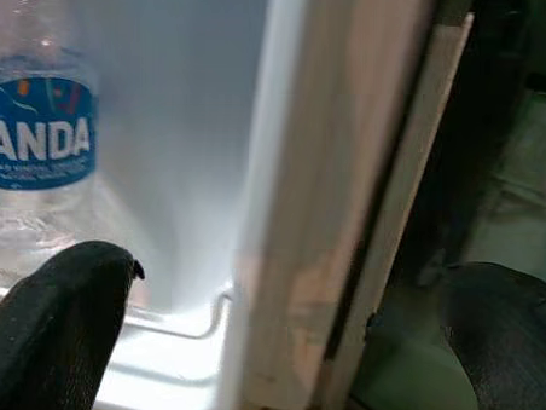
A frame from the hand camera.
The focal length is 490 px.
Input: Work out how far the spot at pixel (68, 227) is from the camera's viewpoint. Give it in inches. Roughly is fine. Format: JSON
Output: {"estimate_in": 9}
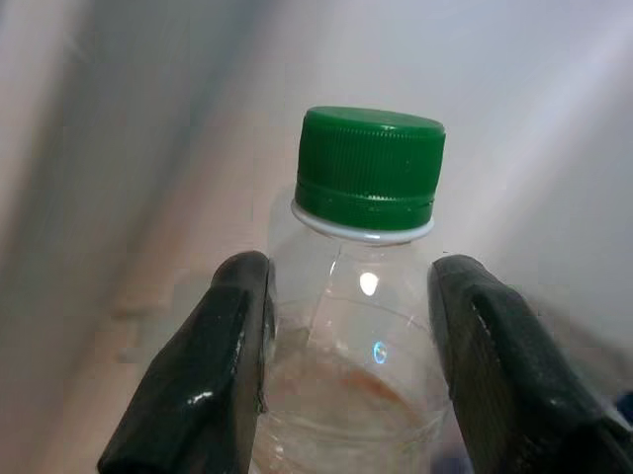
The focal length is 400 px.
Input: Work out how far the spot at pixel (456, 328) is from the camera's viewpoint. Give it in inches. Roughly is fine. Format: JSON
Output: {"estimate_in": 3}
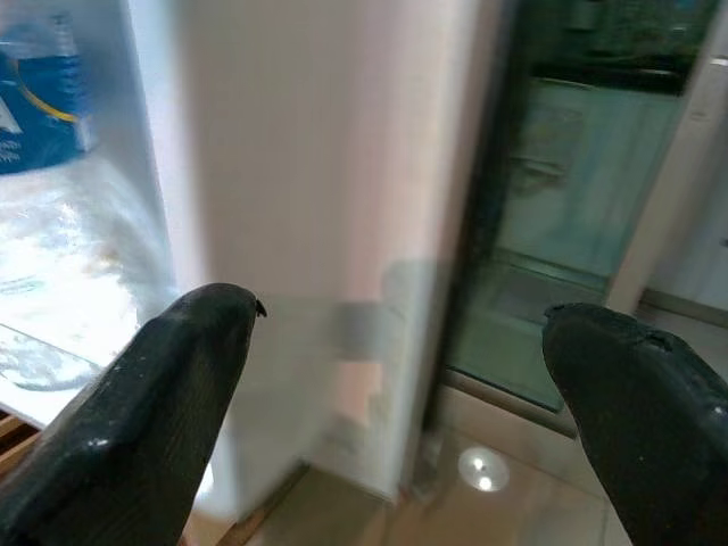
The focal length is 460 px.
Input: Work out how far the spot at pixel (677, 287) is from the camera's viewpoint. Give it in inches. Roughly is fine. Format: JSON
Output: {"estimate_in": 34}
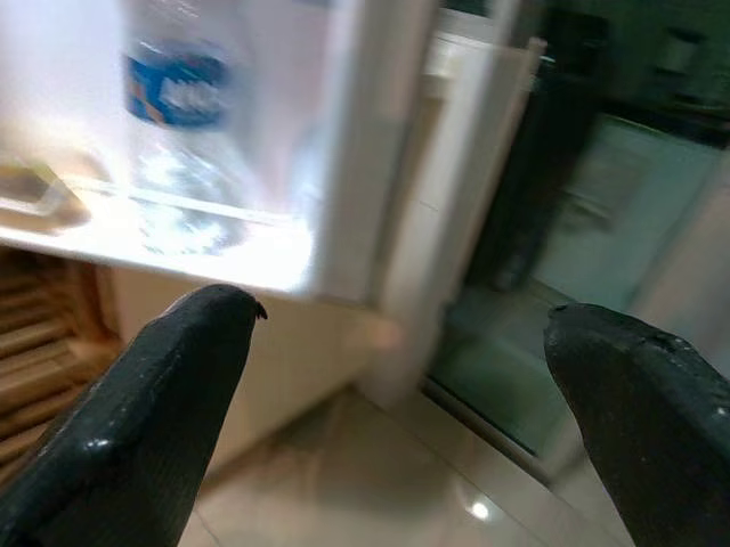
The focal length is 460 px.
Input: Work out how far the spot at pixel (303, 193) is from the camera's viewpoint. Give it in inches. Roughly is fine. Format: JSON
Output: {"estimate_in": 13}
